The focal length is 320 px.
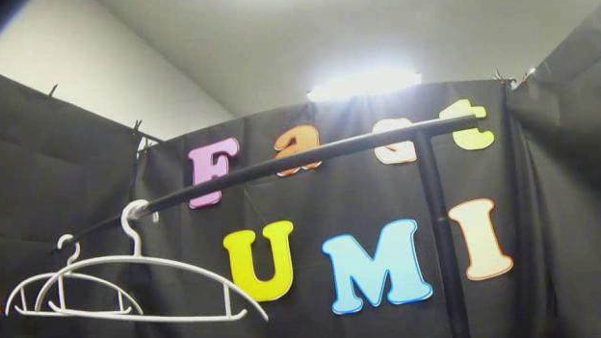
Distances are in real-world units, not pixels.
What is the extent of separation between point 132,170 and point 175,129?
1.533 metres

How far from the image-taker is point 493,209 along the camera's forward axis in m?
0.877

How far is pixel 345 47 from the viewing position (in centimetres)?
293.8

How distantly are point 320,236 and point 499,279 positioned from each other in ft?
2.119

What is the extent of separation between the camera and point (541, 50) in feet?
7.485

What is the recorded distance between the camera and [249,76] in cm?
347.1

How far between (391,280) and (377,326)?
182 millimetres

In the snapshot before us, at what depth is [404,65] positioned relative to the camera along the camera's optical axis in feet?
10.234

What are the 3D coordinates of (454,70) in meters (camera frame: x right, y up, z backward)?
(1.609, 1.348, -3.021)

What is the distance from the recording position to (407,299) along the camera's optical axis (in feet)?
2.750

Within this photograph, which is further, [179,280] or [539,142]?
[179,280]

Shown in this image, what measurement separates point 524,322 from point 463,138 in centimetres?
80.2

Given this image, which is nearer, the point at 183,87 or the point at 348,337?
the point at 348,337

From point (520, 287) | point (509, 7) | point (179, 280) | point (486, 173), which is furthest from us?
point (509, 7)

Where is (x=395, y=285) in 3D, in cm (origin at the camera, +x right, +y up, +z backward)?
(29.2, -42.0, -87.5)

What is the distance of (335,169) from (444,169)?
0.409 m

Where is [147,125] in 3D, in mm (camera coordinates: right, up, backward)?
(-1447, 513, -2595)

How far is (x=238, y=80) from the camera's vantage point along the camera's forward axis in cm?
355.0

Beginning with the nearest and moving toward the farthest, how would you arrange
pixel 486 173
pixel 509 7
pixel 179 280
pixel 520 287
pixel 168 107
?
pixel 520 287 → pixel 486 173 → pixel 179 280 → pixel 509 7 → pixel 168 107

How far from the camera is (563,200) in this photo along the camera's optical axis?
2.168ft

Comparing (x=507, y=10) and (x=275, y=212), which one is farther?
(x=507, y=10)

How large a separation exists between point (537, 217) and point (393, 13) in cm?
240.6

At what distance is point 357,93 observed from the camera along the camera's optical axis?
1346 millimetres
